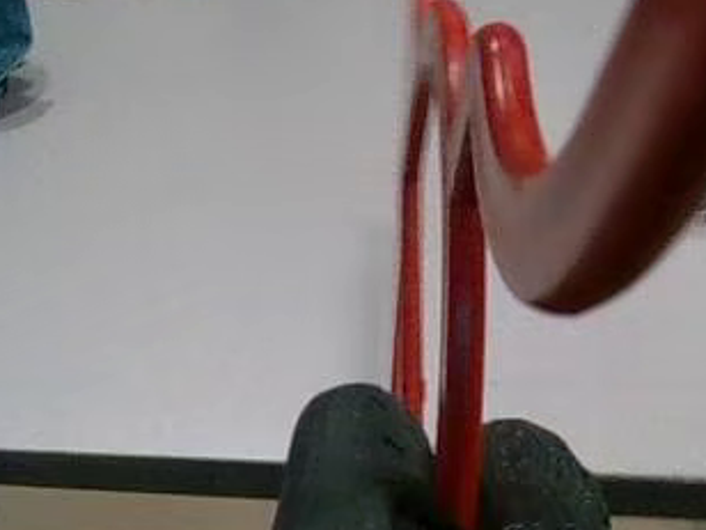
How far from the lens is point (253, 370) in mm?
313

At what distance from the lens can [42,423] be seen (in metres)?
0.301

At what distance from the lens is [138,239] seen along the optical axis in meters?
0.411

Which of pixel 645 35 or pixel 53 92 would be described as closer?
pixel 645 35

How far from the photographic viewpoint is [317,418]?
0.087 meters

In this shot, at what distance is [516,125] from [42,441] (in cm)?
25.3

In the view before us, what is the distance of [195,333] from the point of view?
33.8 cm

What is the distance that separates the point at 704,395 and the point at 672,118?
23.8 centimetres

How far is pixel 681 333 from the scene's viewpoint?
0.978 ft

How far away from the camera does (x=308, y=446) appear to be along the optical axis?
0.274ft

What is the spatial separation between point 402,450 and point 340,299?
265 mm

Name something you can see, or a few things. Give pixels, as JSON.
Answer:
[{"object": "red hanger", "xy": [443, 260]}]

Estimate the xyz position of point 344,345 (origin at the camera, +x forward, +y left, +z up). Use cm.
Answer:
(31.9, 0.3, -2.8)

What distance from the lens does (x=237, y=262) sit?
380 millimetres

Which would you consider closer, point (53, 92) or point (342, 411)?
point (342, 411)

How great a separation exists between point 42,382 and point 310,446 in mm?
263

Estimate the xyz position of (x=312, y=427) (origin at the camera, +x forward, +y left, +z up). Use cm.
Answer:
(8.6, 0.4, -1.5)
